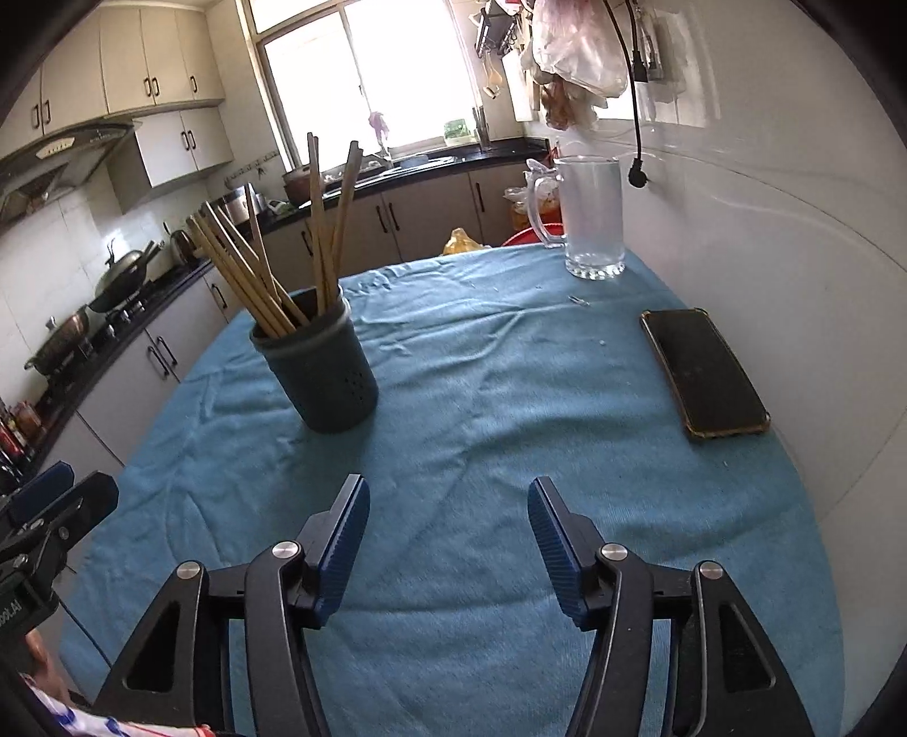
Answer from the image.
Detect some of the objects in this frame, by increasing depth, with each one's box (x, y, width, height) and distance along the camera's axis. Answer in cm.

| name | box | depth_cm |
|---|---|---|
| black smartphone | [640, 308, 130, 131] | 21.0 |
| wooden chopstick | [187, 214, 94, 124] | 21.9 |
| wooden chopstick | [332, 141, 31, 133] | 22.2 |
| wooden chopstick | [307, 132, 31, 182] | 24.2 |
| dark gray utensil holder | [250, 289, 129, 144] | 24.4 |
| wooden chopstick | [202, 202, 94, 132] | 25.0 |
| blue tablecloth | [70, 246, 773, 491] | 29.9 |
| clear glass mug | [526, 155, 99, 124] | 32.4 |
| black power plug | [628, 158, 20, 30] | 47.1 |
| yellow plastic bag | [442, 228, 46, 28] | 79.5 |

